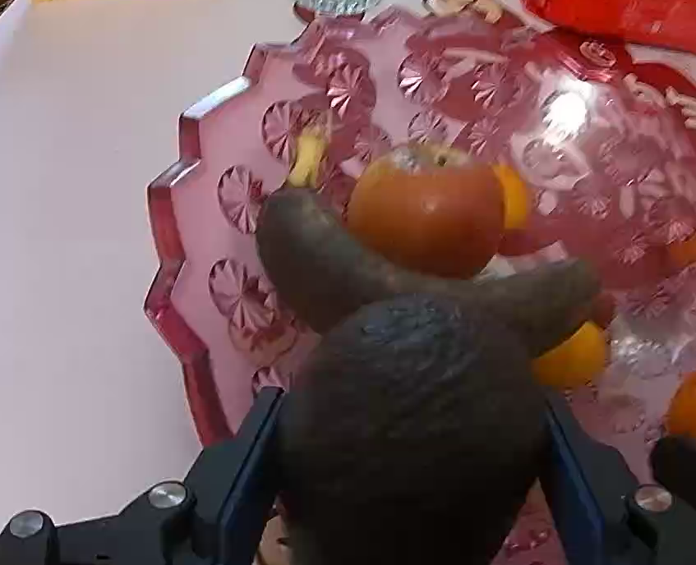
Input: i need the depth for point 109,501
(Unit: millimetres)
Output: 177mm
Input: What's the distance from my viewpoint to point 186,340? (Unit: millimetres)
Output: 145mm
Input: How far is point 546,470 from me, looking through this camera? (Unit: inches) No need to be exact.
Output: 4in
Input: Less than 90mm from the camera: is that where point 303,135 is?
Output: no
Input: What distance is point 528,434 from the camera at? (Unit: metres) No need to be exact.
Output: 0.09m
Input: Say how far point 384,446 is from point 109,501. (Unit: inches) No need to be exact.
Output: 6in
